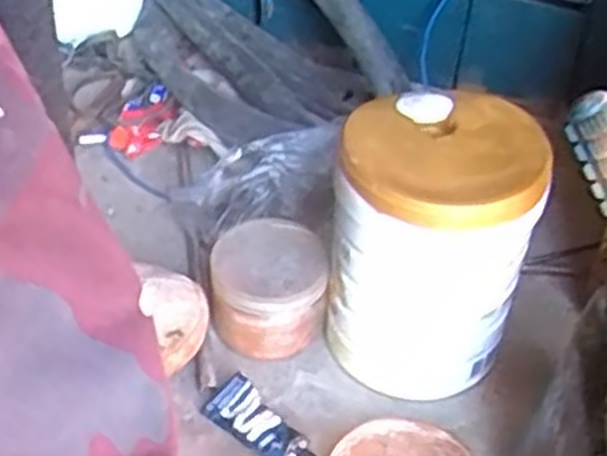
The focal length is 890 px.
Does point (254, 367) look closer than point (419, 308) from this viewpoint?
No

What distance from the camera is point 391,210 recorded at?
1.673ft

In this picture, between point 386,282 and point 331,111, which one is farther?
point 331,111

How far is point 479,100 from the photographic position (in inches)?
22.74

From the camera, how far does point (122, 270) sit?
0.30 meters

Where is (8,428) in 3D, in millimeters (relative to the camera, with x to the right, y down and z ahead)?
(-88, 60, 258)

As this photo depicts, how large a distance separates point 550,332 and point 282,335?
0.670ft

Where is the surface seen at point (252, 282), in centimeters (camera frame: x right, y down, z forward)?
(-3.5, 3.7, 60.6)

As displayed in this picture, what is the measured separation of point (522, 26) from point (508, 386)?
1.113 ft

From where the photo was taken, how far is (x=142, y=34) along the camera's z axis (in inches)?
34.99

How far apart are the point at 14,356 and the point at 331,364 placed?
1.270ft

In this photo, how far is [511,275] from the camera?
0.56 metres

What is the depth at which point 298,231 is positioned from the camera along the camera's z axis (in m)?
0.64

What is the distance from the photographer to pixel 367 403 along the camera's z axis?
61.1cm

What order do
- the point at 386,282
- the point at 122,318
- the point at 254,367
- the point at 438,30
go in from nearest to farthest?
1. the point at 122,318
2. the point at 386,282
3. the point at 254,367
4. the point at 438,30

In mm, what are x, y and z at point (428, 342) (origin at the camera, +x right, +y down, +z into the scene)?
(83, 76, 592)

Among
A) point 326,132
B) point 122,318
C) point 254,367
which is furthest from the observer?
point 326,132

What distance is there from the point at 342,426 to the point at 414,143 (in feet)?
0.63

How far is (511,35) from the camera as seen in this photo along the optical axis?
2.666 ft

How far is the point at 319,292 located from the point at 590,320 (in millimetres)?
188

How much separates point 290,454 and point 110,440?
29.9 cm

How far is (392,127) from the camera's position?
22.12 inches
